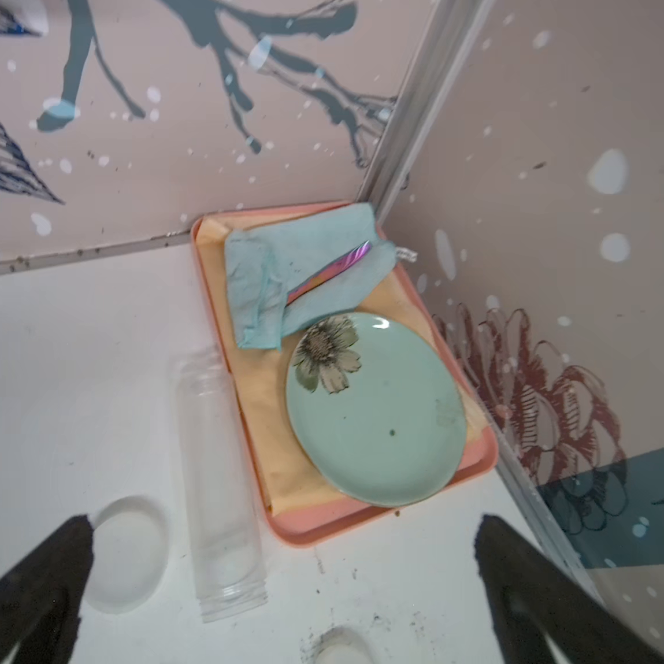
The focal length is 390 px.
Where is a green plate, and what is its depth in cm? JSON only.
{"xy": [377, 415], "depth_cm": 41.4}
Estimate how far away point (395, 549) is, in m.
0.363
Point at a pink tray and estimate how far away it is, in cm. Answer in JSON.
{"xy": [301, 529], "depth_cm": 35.3}
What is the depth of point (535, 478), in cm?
47.2
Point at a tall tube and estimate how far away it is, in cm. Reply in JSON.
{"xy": [217, 481], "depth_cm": 36.4}
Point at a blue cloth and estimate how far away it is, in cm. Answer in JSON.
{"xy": [296, 271], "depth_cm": 49.6}
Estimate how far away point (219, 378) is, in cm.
41.8
